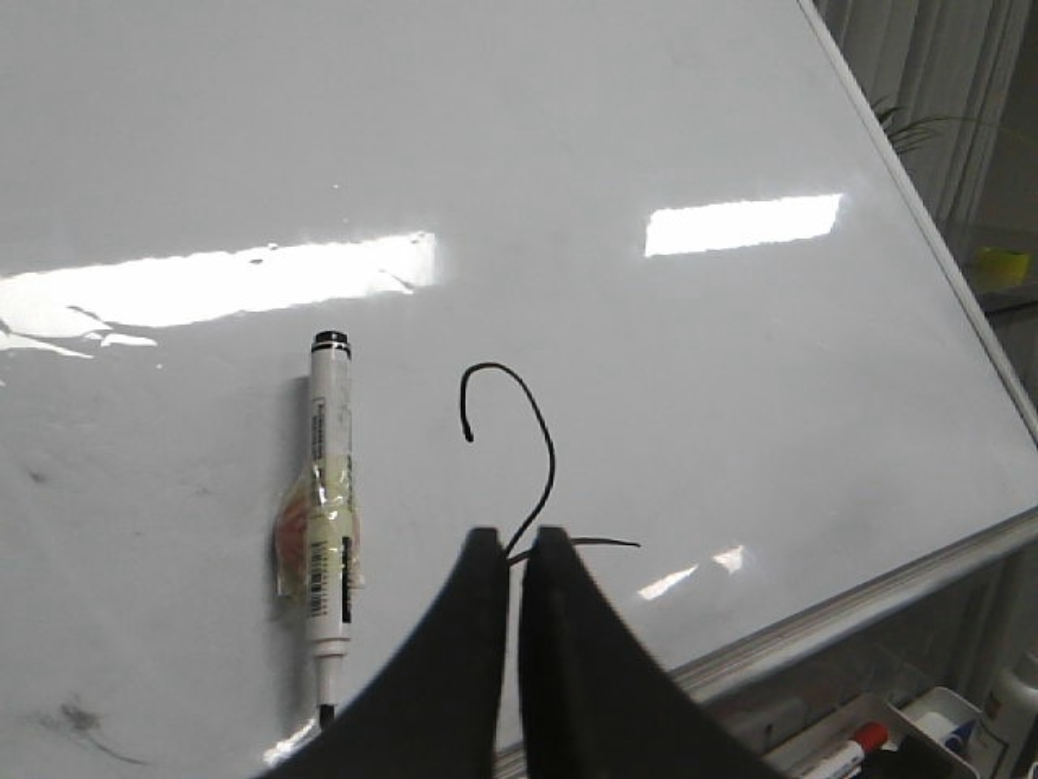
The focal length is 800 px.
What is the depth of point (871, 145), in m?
0.634
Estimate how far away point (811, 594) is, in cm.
40.8
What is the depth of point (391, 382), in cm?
33.8
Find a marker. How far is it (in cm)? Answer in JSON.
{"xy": [330, 520], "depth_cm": 27.6}
